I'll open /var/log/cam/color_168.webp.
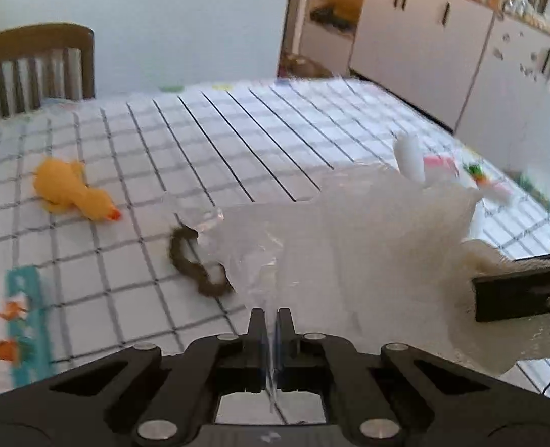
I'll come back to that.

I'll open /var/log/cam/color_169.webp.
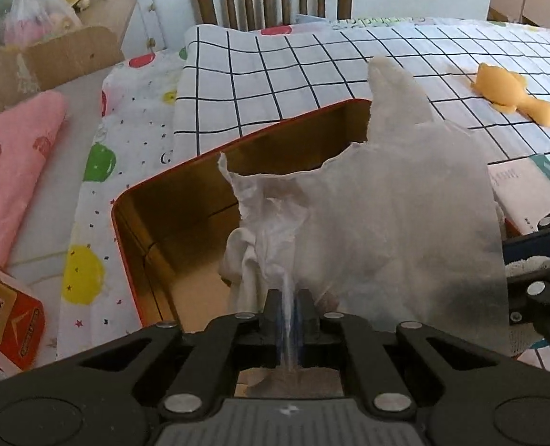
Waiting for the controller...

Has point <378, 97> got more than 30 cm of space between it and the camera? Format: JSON {"answer": false}
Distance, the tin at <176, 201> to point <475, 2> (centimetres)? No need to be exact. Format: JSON {"answer_cm": 150}
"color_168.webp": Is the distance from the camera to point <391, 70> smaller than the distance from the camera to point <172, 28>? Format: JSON {"answer": false}
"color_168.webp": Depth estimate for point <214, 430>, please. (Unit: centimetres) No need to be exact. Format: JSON {"answer_cm": 6}
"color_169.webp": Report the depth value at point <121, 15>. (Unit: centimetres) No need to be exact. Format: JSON {"answer_cm": 54}
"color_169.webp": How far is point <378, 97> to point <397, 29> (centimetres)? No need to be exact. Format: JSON {"answer_cm": 37}
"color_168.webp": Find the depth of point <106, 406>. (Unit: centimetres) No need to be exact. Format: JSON {"answer_cm": 6}
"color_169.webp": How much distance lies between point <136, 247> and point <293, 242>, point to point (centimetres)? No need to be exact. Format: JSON {"answer_cm": 11}
